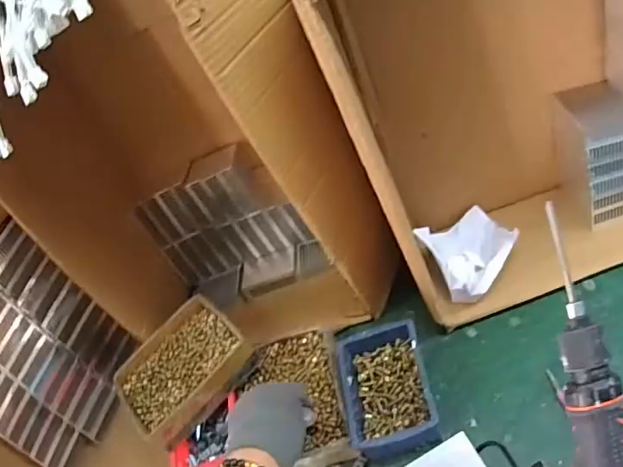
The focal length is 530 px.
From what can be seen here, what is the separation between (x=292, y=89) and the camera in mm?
498

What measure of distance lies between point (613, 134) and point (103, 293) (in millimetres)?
688

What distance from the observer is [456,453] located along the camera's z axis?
37.1 cm

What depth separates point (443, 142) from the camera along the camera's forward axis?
2.169 ft

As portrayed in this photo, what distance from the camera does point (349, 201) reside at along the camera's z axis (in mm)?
586

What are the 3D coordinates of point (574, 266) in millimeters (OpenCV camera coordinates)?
(324, 38, 597)

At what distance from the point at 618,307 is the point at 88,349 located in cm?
73.4

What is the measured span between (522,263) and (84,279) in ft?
1.96

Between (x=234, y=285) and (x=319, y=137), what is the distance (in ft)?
1.09

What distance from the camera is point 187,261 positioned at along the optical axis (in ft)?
2.60

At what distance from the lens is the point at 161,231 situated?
76.3 centimetres

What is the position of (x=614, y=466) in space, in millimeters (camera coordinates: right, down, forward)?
(185, 148, 269)

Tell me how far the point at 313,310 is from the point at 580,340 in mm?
446

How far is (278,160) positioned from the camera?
510 millimetres

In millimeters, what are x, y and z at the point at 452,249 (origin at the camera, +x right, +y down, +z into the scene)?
(187, 21, 689)

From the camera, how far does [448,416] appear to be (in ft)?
1.76

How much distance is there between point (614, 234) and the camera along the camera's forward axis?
0.60 metres
